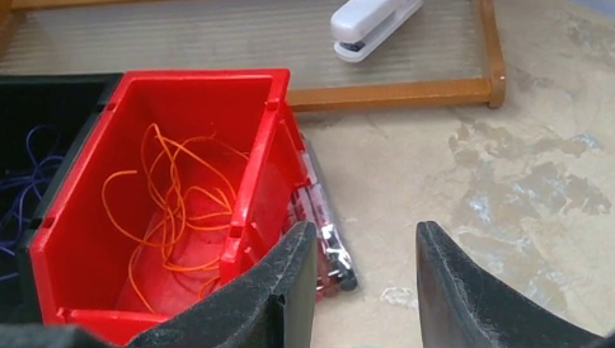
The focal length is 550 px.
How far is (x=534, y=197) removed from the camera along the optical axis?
0.38 metres

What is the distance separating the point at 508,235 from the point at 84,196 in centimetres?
27.1

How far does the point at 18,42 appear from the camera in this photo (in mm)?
596

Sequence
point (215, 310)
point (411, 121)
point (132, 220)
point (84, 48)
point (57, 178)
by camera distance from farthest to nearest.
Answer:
point (84, 48), point (411, 121), point (132, 220), point (57, 178), point (215, 310)

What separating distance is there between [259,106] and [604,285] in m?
0.25

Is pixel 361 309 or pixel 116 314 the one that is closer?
pixel 116 314

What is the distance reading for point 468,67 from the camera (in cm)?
45.4

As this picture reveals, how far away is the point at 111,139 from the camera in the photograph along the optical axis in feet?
1.21

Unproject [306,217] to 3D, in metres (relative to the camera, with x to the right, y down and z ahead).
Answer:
(0.001, 0.031, 0.389)

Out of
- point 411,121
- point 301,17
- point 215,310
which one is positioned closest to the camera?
point 215,310

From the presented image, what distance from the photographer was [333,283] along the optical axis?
357 mm

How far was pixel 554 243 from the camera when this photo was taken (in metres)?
0.35

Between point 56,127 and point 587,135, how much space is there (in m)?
0.41

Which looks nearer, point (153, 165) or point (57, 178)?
point (57, 178)

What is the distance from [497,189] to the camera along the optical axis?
0.39 m

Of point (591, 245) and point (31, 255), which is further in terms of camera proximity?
point (591, 245)

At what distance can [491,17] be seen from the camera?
1.441ft

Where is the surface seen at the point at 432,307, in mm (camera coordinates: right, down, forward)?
(24, 25, 101)

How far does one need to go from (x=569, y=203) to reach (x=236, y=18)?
1.139 ft

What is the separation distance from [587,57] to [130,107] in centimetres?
36.7

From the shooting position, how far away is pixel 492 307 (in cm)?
8.4

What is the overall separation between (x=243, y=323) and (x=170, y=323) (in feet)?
0.04

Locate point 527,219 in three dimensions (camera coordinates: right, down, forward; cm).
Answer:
(15.3, 3.1, 36.9)
